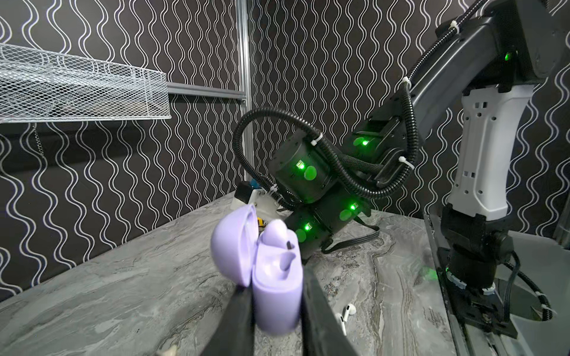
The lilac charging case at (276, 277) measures 29 mm across.
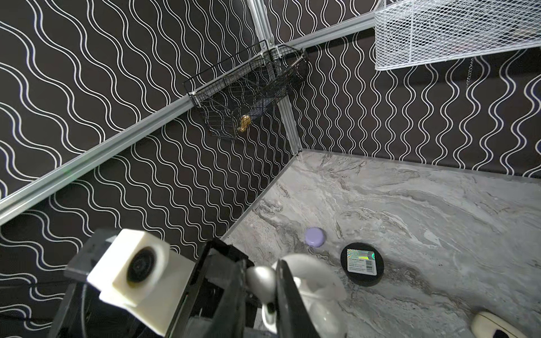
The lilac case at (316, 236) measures 55 mm across.
